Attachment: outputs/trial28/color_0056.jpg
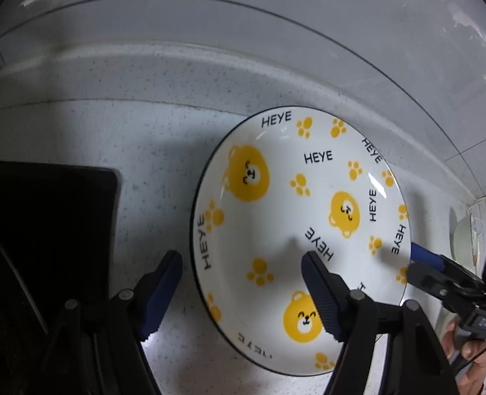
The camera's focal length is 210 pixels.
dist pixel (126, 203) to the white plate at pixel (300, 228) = 4.6 in.
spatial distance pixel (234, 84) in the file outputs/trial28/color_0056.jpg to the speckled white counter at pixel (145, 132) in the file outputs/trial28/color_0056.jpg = 2.8 in.
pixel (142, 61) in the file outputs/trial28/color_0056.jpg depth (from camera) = 4.3 in.
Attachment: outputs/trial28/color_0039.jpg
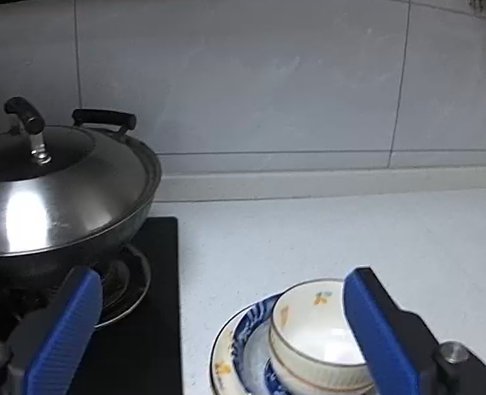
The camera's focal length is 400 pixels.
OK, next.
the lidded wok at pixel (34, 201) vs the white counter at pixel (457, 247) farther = The white counter.
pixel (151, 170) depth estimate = 18.0 in.
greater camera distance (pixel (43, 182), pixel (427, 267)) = Pixel (427, 267).
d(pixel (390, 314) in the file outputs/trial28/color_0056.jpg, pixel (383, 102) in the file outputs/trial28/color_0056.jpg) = 6.7 in.
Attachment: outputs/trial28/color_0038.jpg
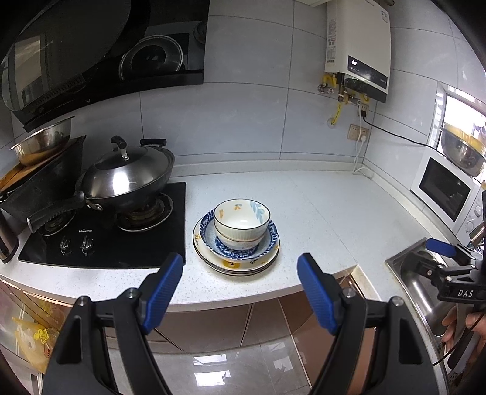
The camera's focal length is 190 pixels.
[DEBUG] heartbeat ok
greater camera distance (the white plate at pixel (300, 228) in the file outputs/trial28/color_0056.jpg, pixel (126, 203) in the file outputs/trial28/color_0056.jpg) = The white plate at pixel (300, 228) in the file outputs/trial28/color_0056.jpg.
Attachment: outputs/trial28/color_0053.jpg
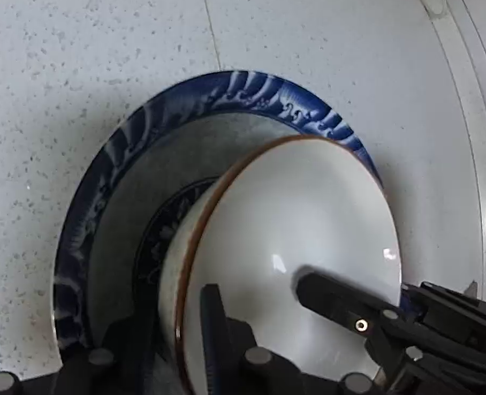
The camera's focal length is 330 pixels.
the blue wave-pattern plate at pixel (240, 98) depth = 5.7 in.
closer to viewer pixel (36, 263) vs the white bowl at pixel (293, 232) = Pixel (36, 263).
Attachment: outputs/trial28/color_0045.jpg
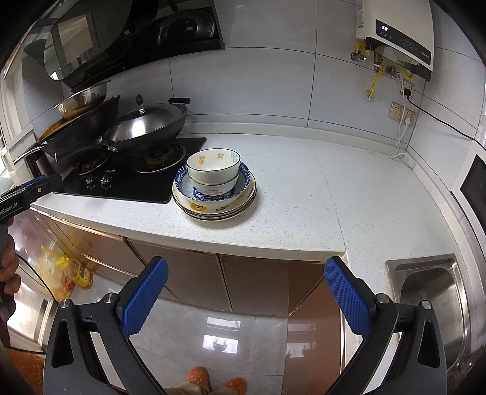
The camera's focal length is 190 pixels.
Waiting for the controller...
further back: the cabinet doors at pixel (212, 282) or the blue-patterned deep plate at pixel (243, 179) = The cabinet doors.
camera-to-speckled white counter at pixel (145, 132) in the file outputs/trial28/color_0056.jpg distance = 4.9 in.
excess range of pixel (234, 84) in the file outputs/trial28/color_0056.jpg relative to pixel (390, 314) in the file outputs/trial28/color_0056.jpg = 2.8 in.
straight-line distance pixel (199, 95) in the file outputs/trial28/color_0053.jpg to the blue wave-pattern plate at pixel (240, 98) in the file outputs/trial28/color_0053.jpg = 0.8 in.
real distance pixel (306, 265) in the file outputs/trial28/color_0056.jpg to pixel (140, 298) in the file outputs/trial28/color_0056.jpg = 3.4 in.
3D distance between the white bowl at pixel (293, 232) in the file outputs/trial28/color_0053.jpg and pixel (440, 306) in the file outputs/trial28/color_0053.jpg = 3.6 in.
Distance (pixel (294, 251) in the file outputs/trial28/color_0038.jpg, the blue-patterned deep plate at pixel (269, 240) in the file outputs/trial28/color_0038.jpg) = 4.0 in.
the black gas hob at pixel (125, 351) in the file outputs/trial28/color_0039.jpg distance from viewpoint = 15.7 in.
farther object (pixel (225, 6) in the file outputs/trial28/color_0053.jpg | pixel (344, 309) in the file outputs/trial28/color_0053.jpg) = Pixel (225, 6) in the file outputs/trial28/color_0053.jpg.
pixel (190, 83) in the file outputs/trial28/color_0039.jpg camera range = 24.6 in.
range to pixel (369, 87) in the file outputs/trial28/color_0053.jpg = 10.5 in.
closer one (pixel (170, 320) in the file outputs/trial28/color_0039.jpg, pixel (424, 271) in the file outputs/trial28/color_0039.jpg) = Pixel (170, 320) in the file outputs/trial28/color_0039.jpg.
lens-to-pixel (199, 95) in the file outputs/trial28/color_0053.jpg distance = 5.2 in.
